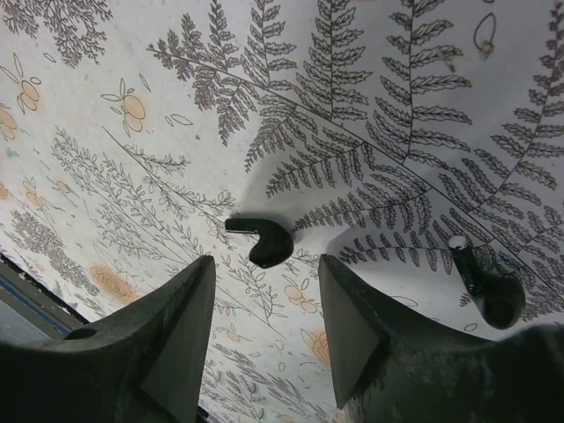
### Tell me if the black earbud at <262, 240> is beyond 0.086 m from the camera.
yep

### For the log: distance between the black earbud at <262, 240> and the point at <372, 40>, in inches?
around 3 in

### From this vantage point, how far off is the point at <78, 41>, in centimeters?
around 14 cm

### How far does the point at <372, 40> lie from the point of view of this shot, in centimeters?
around 10 cm

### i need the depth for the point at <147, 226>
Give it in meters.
around 0.20 m

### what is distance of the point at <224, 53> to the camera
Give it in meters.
around 0.12 m

